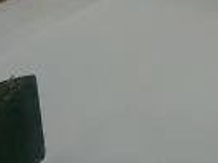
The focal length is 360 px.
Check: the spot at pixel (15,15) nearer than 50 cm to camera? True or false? true
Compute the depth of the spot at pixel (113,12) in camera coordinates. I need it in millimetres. About 274 mm from the camera.
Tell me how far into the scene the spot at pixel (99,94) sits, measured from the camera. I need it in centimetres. Around 21.2 cm.
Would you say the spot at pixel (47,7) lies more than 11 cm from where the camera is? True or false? true
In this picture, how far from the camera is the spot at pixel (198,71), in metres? Its depth is about 0.224 m.
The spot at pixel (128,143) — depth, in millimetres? Close to 186 mm.
